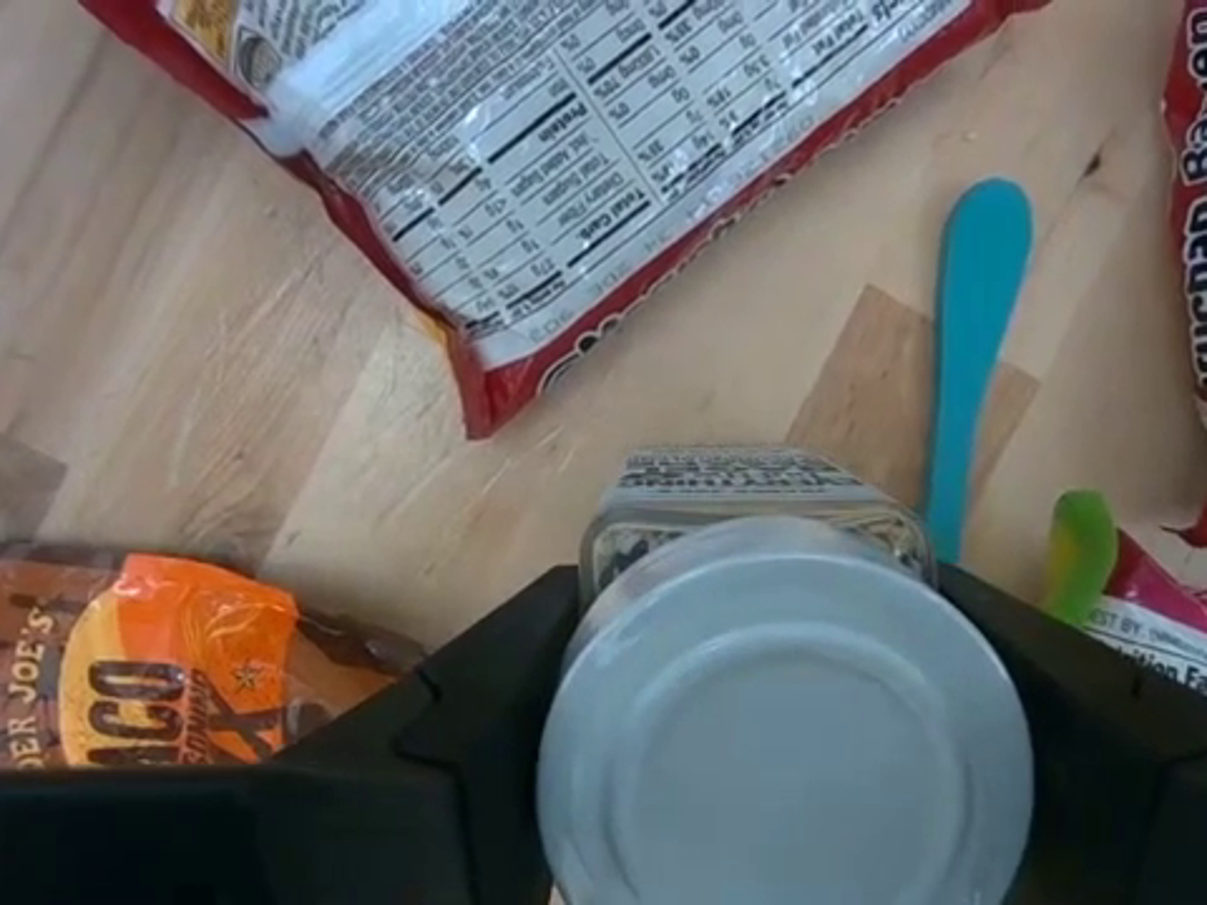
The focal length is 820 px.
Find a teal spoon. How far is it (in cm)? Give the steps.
Location: (989, 224)
Edge pixels: (925, 508), (1000, 182)
Span in the image = √((1000 − 925)² + (508 − 182)²) = 335 px
True span ≈ 7.5 cm
Depth = focal length × true span / span in the image = 820 × 7.5 / 335 = 18.4 cm
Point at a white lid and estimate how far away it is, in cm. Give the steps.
Location: (788, 750)
Edge pixels: (554, 711), (1019, 711)
Span in the image = 1019 − 554 = 465 px
True span ≈ 4.2 cm
Depth = focal length × true span / span in the image = 820 × 4.2 / 465 = 7.4 cm
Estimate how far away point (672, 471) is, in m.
0.120
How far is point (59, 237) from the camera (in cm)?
16.7
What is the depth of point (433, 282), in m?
0.157
